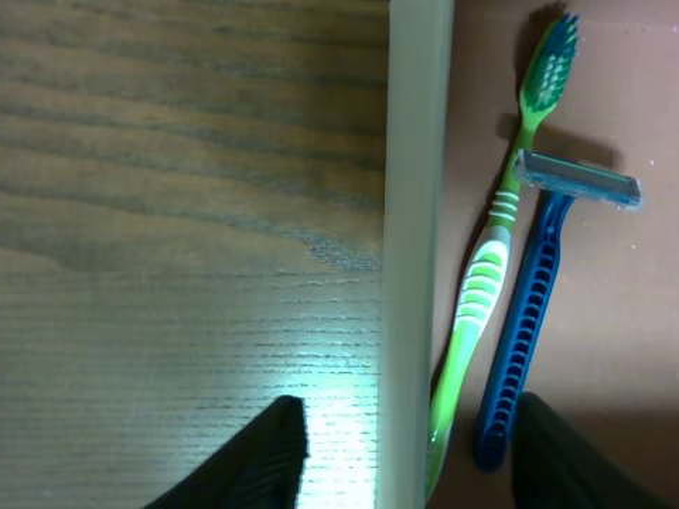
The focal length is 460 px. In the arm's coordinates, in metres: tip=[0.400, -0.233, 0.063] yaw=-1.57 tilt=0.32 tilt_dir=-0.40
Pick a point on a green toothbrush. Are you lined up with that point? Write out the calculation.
Green toothbrush: at (555, 51)
Where the gripper would land: (367, 318)
Offset right in the picture ≈ 0.058 m
Offset up in the picture ≈ 0.090 m
Picture right, in the arm's axes = (cos(yaw), sin(yaw)) = (cos(-1.57), sin(-1.57)) = (0.001, -1.000)
Picture up, in the arm's axes = (-sin(yaw), cos(yaw)) = (1.000, 0.001)
Move = offset right * picture right + offset up * picture up = 0.058 * (0.001, -1.000) + 0.090 * (1.000, 0.001) = (0.090, -0.058) m
Target = tip + move = (0.400, -0.233) + (0.090, -0.058) = (0.490, -0.291) m
Distance to move = sqrt(0.090^2 + (-0.058)^2) = 0.107 m
Lined up (within 0.02 m)? 0.107 >= 0.02, so no
